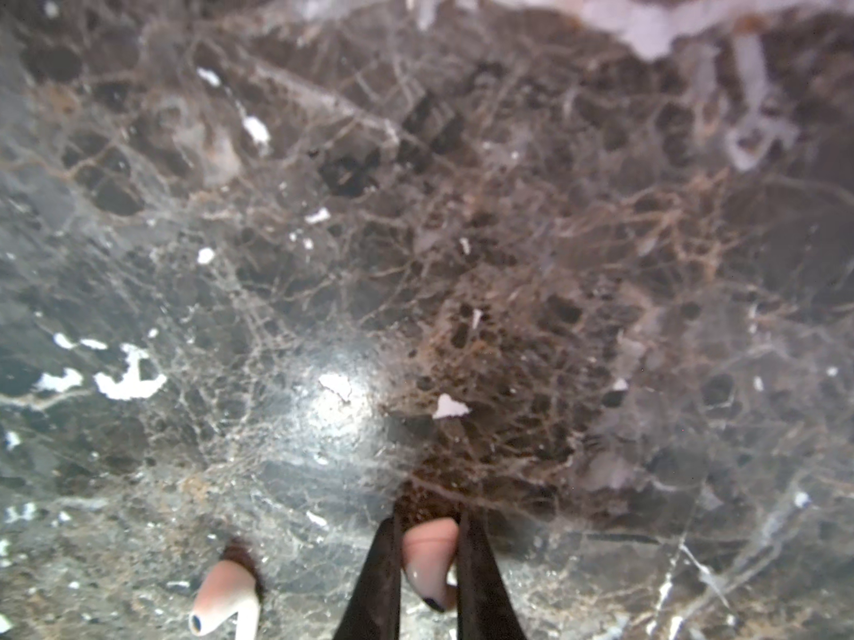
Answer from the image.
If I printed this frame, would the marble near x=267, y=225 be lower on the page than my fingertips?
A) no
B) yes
A
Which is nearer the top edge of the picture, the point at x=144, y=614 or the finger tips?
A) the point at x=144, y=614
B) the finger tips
B
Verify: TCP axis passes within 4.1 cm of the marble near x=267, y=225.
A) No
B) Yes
A
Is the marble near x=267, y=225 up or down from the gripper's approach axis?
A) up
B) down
A
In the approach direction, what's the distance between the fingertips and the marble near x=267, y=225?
2.0 cm
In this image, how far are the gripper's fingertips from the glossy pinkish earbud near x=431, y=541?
0.4 cm
